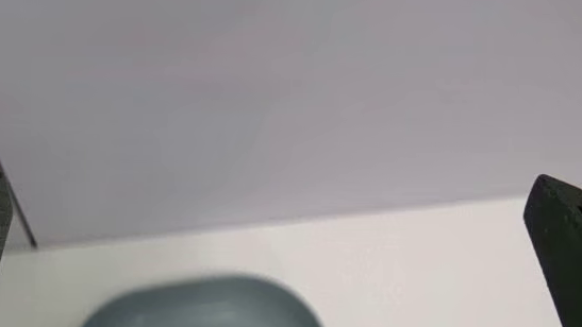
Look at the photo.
The surface at (43, 272) vs the surface at (506, 238), which is nearer the lens?
The surface at (43, 272).
Of the two, the surface at (331, 105) and the surface at (259, 310), which is closest to the camera?
The surface at (331, 105).
Looking at this photo, what's the depth of the surface at (165, 46)?
26 centimeters.
Does the gap between the lens and the surface at (85, 73) exceed 13 centimeters?
Yes.
Give me the range from the camera to the surface at (369, 277).
41 centimeters.
how far apart the surface at (259, 310) and the surface at (331, 105)
13 centimeters.
